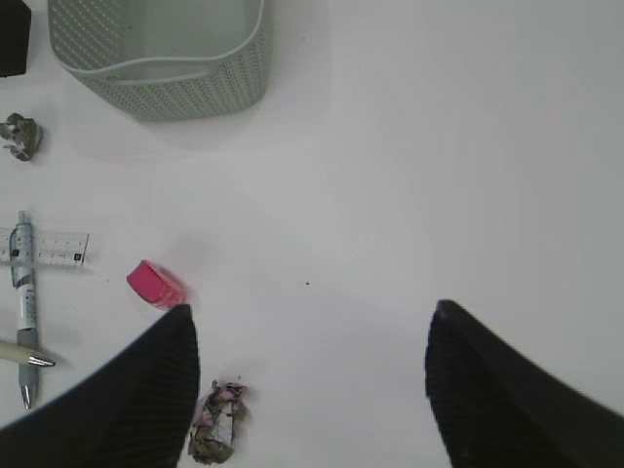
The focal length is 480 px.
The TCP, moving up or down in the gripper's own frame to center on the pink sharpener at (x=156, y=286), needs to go 10.6cm down.
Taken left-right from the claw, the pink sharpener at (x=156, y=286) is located 10.1cm left.
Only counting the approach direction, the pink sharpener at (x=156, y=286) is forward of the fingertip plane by 18.2cm.
